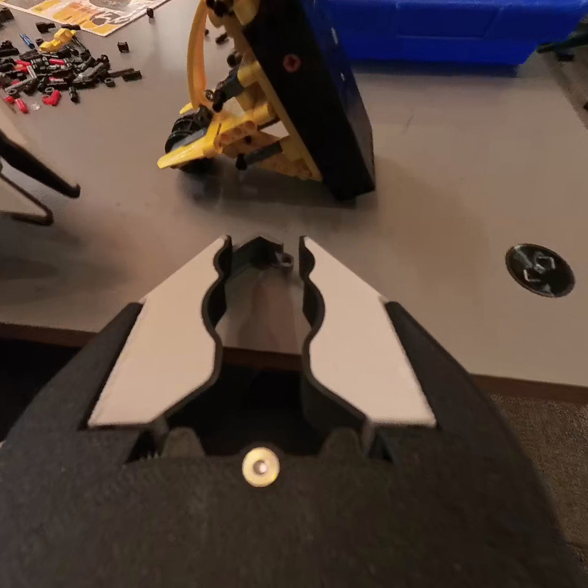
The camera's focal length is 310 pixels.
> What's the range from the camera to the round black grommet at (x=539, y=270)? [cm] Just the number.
19
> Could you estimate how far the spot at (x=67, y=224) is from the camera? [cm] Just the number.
18
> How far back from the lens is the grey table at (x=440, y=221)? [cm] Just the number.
20
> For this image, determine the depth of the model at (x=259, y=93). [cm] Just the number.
15
